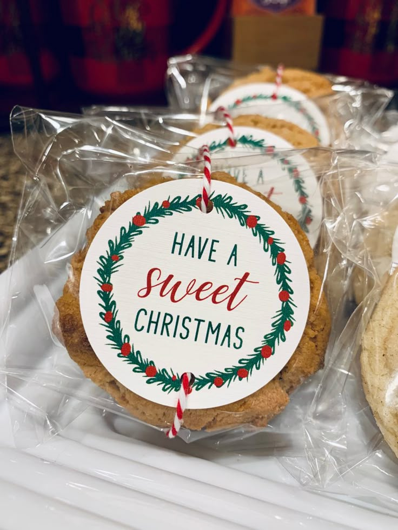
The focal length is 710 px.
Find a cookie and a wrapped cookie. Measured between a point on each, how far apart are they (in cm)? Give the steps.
Cookie: pixel (207, 416), depth ≈ 16.0 cm
Wrapped cookie: pixel (161, 289), depth ≈ 16.1 cm
Gap in the image plane ≈ 3.1 cm
Depth gap = 16.1 − 16.0 = 0.1 cm
Total distance = √(gap in the image plane² + depth gap²) = √(3.1² + 0.1²) = 3.1 cm
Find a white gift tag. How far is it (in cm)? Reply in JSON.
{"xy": [195, 294], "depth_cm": 16.0}
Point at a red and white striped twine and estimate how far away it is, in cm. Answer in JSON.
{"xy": [187, 374], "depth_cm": 15.9}
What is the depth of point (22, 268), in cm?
17.9
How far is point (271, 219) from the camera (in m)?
0.163
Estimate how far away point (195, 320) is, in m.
0.160
